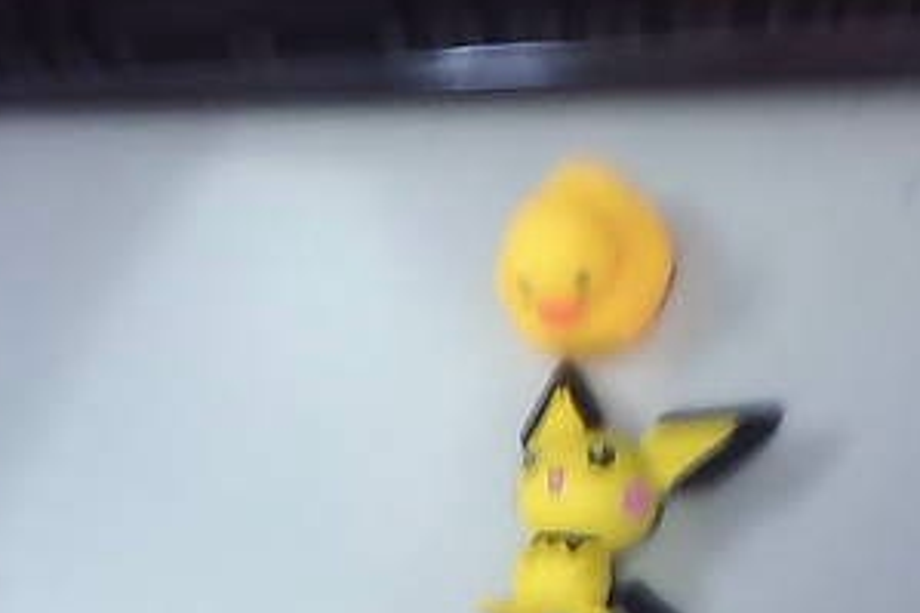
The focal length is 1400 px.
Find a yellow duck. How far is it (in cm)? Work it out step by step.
Pixel: (589, 254)
Edges: (520, 329), (648, 201)
Size in pixels = √((648 − 520)² + (329 − 201)²) = 181 px
Real size ≈ 4.2 cm
Depth = focal length × real size ÷ size in pixels = 1400 × 4.2 ÷ 181 = 32.5 cm
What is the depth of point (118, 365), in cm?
41.4
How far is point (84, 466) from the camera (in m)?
0.401
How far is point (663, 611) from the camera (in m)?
0.306
